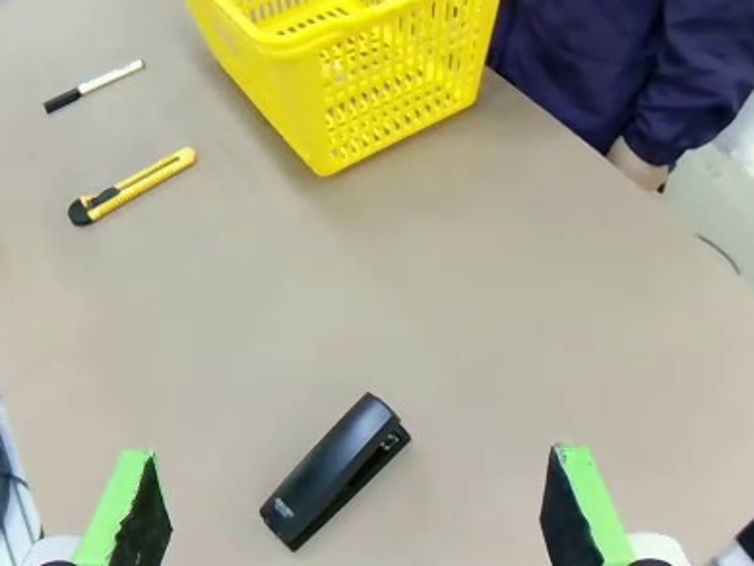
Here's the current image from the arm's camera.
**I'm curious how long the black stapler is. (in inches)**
Approximately 4.5 in.

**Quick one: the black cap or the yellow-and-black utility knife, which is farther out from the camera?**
The black cap.

